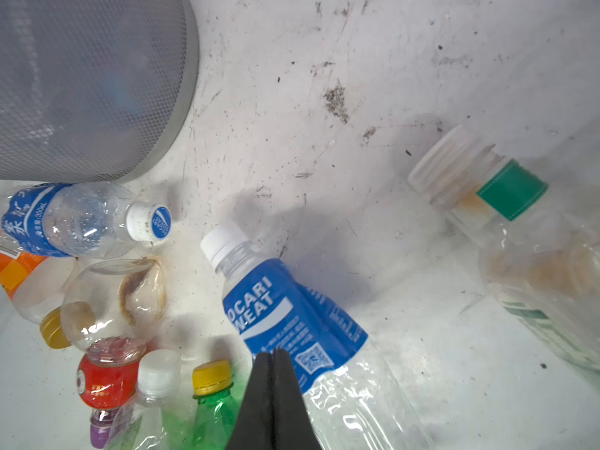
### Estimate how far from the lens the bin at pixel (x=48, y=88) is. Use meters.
Approx. 0.125 meters

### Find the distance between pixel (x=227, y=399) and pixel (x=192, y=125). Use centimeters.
Approx. 21.9 centimeters

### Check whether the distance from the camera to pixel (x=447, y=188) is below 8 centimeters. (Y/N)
N

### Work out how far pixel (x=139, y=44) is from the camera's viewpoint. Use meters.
Approx. 0.159 meters

